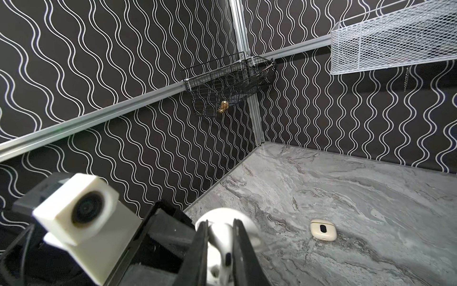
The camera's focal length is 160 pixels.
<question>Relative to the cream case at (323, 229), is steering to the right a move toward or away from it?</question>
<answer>toward</answer>
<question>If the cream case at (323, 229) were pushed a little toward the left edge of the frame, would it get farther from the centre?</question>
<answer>no</answer>
